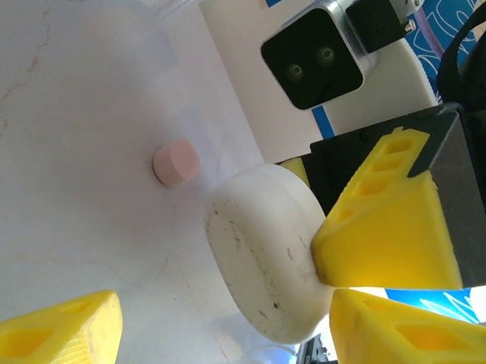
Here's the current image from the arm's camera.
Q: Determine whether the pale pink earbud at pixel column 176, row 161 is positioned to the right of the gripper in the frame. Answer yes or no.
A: no
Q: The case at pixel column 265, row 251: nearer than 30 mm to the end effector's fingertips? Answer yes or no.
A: yes
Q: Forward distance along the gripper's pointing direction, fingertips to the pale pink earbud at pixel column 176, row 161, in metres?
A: About 0.215 m, forward only.
